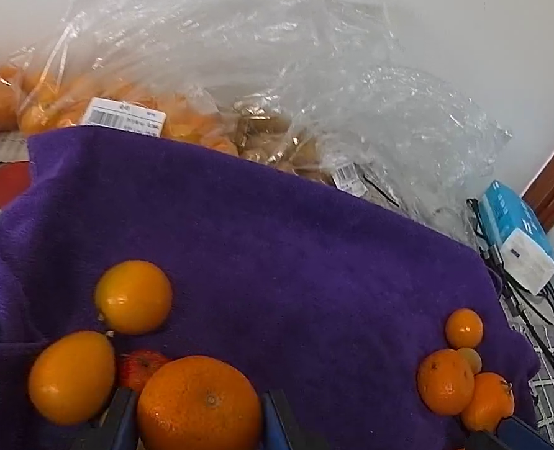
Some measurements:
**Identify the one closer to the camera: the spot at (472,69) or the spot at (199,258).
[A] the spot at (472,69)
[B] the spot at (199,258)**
[B] the spot at (199,258)

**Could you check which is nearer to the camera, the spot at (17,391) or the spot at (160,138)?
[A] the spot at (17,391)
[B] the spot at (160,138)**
[A] the spot at (17,391)

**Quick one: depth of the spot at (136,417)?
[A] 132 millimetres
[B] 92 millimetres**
[B] 92 millimetres

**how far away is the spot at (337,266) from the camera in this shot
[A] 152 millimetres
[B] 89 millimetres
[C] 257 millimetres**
[C] 257 millimetres

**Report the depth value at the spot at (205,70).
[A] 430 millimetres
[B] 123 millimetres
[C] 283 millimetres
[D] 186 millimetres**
[C] 283 millimetres

